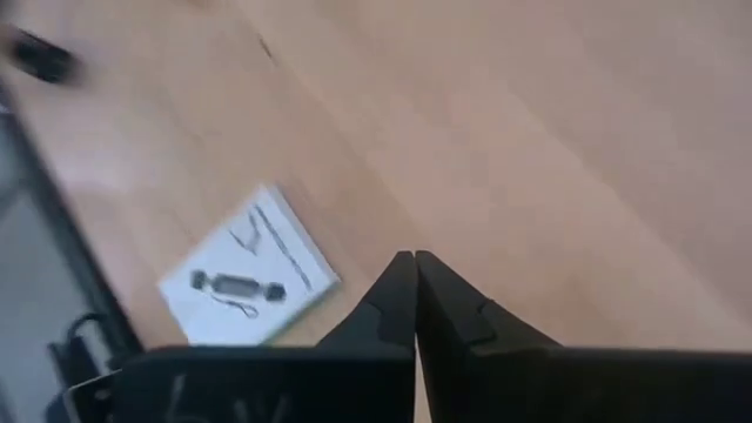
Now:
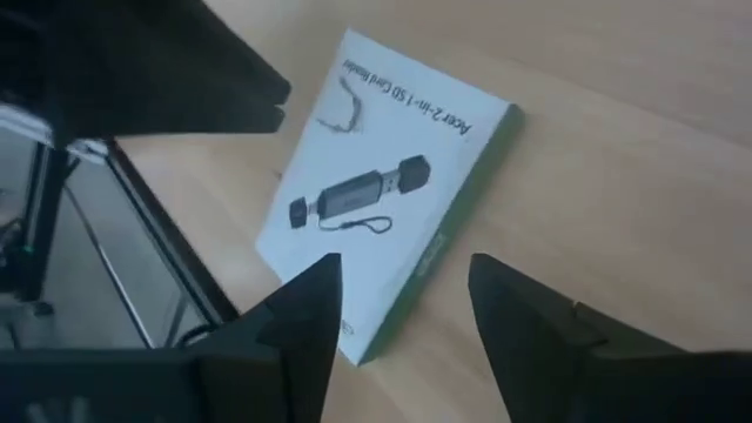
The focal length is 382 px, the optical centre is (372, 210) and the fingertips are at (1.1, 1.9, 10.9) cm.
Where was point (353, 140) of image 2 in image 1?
[248, 256]
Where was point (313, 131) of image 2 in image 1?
[223, 234]
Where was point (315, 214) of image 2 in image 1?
[210, 286]
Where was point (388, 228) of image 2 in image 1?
[254, 317]
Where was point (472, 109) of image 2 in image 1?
[315, 278]
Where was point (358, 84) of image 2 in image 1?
[261, 225]
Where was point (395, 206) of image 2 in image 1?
[261, 305]
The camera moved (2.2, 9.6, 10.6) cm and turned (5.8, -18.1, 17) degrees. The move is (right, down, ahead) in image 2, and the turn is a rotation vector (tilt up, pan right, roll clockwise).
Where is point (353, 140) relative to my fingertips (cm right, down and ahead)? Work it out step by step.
In image 1: (248, 256)
Lens distortion: small
With the camera's turn undone = (248, 256) rotated by (-5.8, 18.1, -17) degrees = (394, 309)
Parallax in y = 309 - 140 = 169 px
Pixels from centre = 309 - 210 = 99 px
Depth = (focal length * move down - pixels from centre * move ahead) / parallax = (382 * 9.6 - 99 * 10.6) / 169 = (3667.2 - 1049.4) / 169 = 2617.8 / 169 = 15.5 cm
Right of the camera = (x - centre x) * depth / focal length = (353 - 372) * 15.5 / 382 = -0.8 cm
Down from the camera = (y - centre y) * depth / focal length = (140 - 210) * 15.5 / 382 = -2.8 cm
Offset = (right, down, depth) - fingertips = (-0.8, -2.8, 15.5) - (1.1, 1.9, 10.9) = (-1.9, -4.7, 4.6) cm
Between the fingers? no
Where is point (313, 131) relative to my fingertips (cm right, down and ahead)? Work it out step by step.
In image 1: (223, 234)
Lens distortion: small
With the camera's turn undone = (223, 234) rotated by (-5.8, 18.1, -17) degrees = (366, 294)
Parallax in y = 294 - 131 = 163 px
Pixels from centre = 294 - 210 = 84 px
Depth = (focal length * move down - pixels from centre * move ahead) / parallax = (382 * 9.6 - 84 * 10.6) / 163 = (3667.2 - 890.4) / 163 = 2776.8 / 163 = 17.0 cm
Right of the camera = (x - centre x) * depth / focal length = (313 - 372) * 17.0 / 382 = -2.6 cm
Down from the camera = (y - centre y) * depth / focal length = (131 - 210) * 17.0 / 382 = -3.5 cm
Offset = (right, down, depth) - fingertips = (-2.6, -3.5, 17.0) - (1.1, 1.9, 10.9) = (-3.7, -5.4, 6.1) cm
Between the fingers? no
